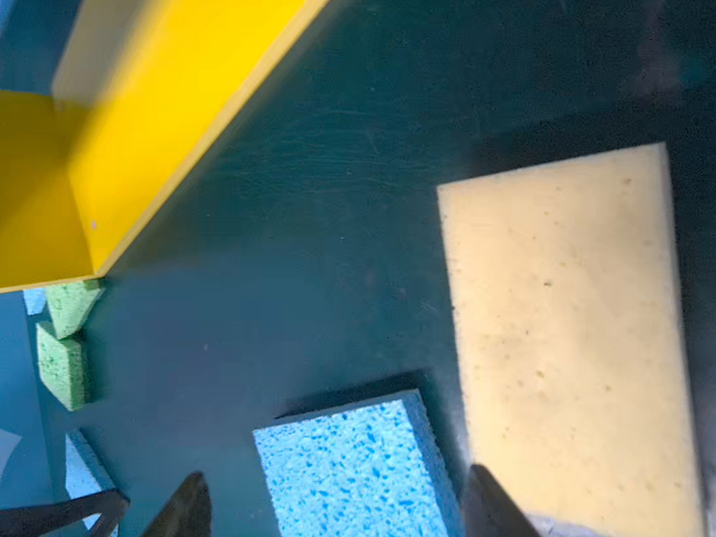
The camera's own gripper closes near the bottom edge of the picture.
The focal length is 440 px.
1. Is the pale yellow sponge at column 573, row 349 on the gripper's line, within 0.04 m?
no
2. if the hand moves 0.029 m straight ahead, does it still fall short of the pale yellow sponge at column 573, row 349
yes
